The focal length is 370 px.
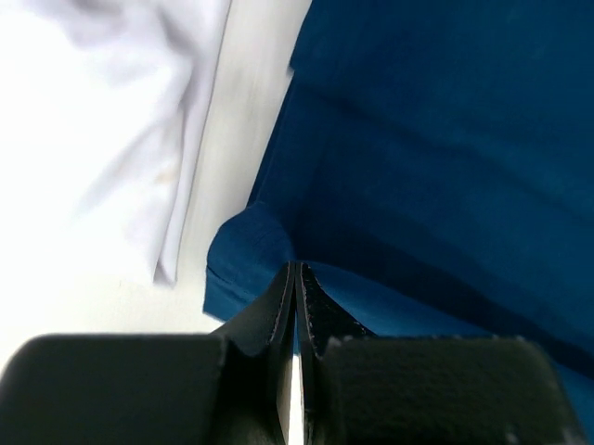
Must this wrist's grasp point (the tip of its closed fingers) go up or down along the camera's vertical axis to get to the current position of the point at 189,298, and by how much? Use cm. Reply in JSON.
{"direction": "down", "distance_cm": 2.8}

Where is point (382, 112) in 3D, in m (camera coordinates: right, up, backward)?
(0.046, 0.057, -0.169)

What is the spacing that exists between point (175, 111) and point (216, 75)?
30 millimetres

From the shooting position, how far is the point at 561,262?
0.170 metres

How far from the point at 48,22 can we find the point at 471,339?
0.175 m

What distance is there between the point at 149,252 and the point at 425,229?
6.31 inches

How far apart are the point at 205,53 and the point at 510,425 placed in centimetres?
18.8

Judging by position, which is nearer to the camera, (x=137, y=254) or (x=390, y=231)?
(x=390, y=231)

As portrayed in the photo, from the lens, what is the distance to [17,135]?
8.00 inches

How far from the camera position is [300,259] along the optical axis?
204mm

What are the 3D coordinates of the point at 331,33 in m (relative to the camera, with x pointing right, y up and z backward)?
(0.021, 0.090, -0.160)

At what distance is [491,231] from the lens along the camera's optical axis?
175 millimetres

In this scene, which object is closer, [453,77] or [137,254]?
[453,77]

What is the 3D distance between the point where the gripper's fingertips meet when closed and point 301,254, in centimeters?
5.5

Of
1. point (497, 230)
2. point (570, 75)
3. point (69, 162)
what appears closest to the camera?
point (570, 75)

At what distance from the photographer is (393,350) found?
32mm

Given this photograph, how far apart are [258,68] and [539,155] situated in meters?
0.137

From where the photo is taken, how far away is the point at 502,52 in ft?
0.476

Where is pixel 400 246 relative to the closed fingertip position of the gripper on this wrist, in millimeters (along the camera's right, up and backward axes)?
(62, 10, -40)

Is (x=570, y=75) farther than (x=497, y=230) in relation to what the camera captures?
No

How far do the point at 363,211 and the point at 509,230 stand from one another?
0.072 metres

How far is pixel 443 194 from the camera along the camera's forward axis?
0.574 feet

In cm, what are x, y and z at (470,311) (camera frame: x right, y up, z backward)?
(9.9, -4.2, -19.0)

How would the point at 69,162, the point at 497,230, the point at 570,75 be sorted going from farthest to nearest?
the point at 69,162 > the point at 497,230 > the point at 570,75

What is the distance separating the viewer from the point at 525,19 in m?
0.138

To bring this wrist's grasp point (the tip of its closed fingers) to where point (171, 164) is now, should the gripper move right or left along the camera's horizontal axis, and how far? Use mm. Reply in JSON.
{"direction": "left", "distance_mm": 61}

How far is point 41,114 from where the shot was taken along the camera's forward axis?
18.2 cm
